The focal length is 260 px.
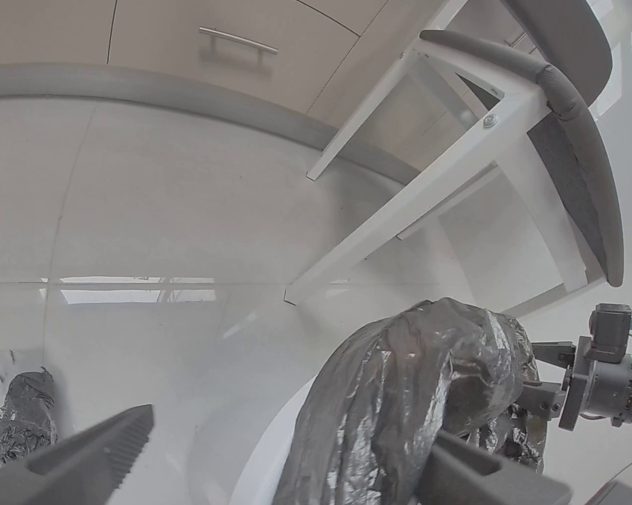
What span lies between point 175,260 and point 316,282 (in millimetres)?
215

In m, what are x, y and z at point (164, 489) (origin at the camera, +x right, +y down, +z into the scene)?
(-0.162, 0.277, 0.182)

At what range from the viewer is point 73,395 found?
0.574 feet

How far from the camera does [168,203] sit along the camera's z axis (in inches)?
15.19

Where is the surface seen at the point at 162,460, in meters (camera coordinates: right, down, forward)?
(-0.169, 0.245, 0.201)

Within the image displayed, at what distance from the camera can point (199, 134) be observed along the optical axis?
52.2cm

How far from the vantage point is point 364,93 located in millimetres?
599

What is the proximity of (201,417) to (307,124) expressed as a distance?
716mm

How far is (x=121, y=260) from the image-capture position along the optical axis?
292 millimetres

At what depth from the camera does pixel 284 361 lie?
0.370 metres

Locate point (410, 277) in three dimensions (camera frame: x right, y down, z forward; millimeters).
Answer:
(274, 68, 729)

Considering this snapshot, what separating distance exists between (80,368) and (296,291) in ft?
1.079

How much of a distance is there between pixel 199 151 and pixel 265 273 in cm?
30.6

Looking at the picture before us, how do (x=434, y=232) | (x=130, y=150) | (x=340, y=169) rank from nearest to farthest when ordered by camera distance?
(x=130, y=150), (x=340, y=169), (x=434, y=232)

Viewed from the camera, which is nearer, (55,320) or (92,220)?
(55,320)

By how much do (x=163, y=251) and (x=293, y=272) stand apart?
231 mm

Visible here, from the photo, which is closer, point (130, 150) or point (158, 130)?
point (130, 150)

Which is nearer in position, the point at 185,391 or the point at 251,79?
the point at 185,391

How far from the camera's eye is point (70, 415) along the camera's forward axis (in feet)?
0.531

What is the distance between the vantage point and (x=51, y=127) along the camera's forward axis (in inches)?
11.96

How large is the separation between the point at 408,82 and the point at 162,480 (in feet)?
2.982

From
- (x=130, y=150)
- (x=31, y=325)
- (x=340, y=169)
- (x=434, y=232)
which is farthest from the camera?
(x=434, y=232)

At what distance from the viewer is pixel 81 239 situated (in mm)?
266
